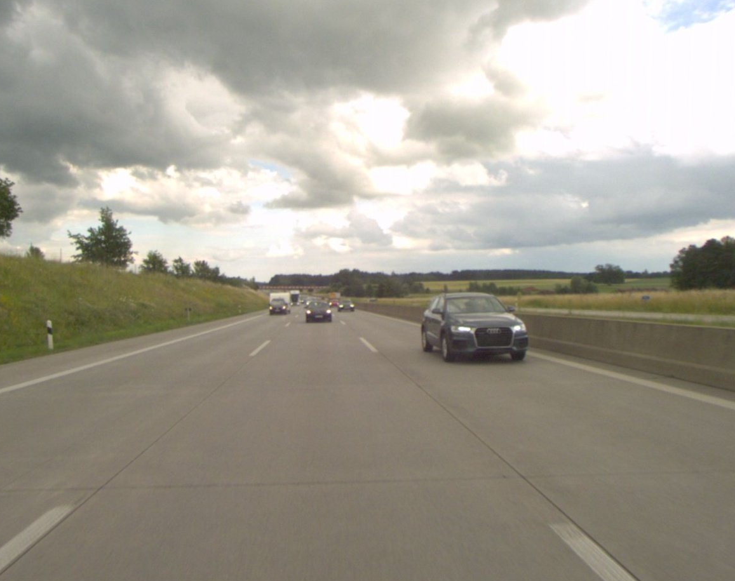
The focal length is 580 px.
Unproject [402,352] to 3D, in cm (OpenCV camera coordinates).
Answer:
(93, 181, 1694)

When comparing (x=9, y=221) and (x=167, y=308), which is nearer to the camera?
(x=9, y=221)

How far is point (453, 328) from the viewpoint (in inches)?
645

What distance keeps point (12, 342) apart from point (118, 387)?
1390cm

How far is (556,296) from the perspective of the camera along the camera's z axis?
245 ft

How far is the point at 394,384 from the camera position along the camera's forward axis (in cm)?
1089

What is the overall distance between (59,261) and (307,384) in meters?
41.6

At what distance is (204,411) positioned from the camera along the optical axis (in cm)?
850

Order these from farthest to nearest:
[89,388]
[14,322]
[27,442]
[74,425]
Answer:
1. [14,322]
2. [89,388]
3. [74,425]
4. [27,442]

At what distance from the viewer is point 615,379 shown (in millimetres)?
10944

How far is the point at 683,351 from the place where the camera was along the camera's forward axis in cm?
1007

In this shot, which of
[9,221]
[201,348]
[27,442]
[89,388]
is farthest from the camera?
[9,221]

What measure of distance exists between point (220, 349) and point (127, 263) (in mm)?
55241

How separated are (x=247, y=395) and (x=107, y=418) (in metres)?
2.42

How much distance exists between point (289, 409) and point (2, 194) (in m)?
42.5

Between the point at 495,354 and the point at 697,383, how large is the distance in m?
6.21

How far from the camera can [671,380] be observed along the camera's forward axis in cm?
1027

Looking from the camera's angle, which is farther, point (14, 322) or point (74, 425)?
point (14, 322)

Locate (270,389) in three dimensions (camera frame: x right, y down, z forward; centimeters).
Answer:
(-186, 186, 1063)

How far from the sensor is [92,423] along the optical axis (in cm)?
772

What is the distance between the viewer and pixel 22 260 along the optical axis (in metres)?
38.8

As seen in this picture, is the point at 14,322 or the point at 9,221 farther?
the point at 9,221

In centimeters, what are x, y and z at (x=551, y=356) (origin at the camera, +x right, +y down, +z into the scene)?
(454, 169, 1499)
